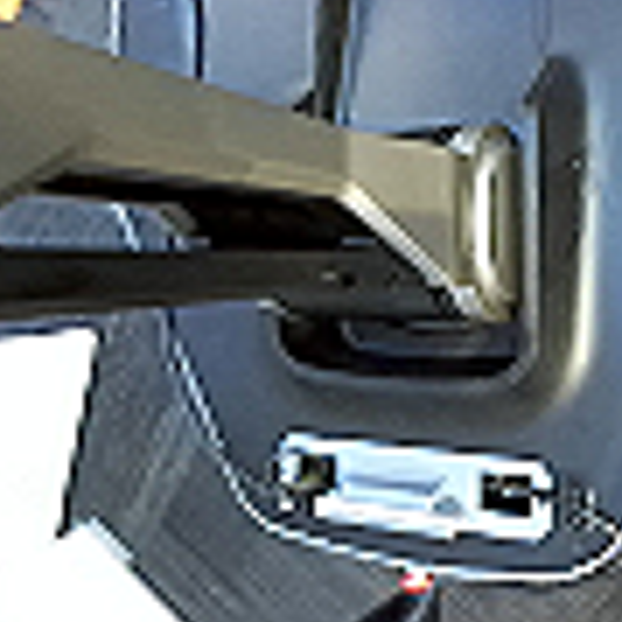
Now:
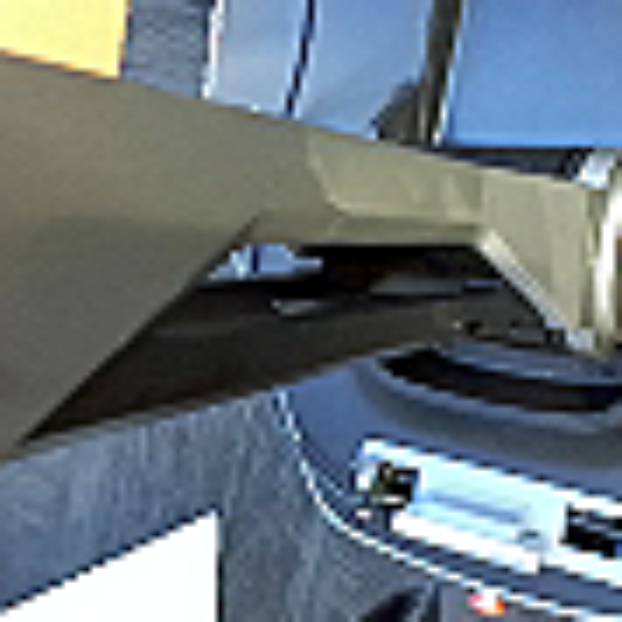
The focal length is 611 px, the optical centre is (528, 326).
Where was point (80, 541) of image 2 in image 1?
out of view
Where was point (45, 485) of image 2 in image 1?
out of view
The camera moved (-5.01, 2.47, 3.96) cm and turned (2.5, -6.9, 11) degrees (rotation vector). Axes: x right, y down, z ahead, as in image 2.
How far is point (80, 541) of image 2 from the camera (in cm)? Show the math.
In image 1: out of view, so can't triangulate
Depth by eye ≈ 124.4 cm
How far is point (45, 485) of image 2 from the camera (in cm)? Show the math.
In image 1: out of view, so can't triangulate
Depth by eye ≈ 126.9 cm
